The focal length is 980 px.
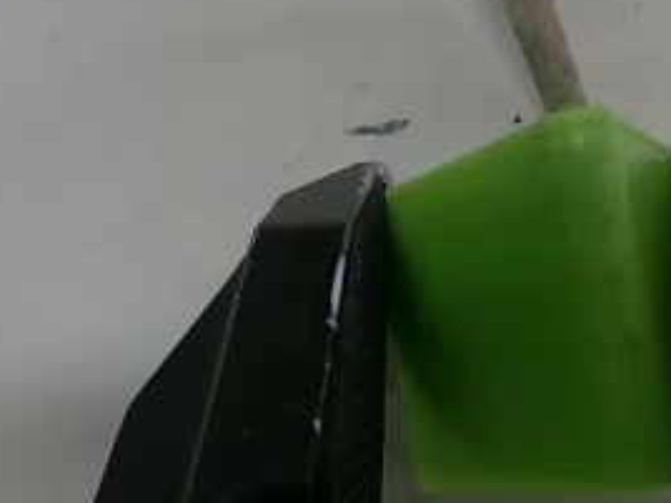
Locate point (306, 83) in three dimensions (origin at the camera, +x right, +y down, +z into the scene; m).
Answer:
(-0.003, -0.019, 0.110)

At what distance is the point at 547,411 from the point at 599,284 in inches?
0.47

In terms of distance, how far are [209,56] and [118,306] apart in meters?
0.029

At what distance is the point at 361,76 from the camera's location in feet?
0.361

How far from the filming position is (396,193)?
0.302 feet

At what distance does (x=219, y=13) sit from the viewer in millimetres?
113

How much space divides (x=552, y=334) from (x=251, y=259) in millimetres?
26

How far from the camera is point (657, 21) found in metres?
0.104

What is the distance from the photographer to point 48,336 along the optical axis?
0.348 ft

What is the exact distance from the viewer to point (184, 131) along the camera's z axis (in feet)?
0.363

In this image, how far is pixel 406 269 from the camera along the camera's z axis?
0.299 ft

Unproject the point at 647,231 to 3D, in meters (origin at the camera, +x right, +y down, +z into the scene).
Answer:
(0.026, -0.002, 0.080)

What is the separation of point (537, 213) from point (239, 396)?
0.097 ft

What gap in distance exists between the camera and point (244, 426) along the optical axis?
65 mm

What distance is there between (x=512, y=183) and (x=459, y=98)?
0.093 feet

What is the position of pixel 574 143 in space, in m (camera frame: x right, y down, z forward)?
(0.020, -0.009, 0.079)

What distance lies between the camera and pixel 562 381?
0.081m
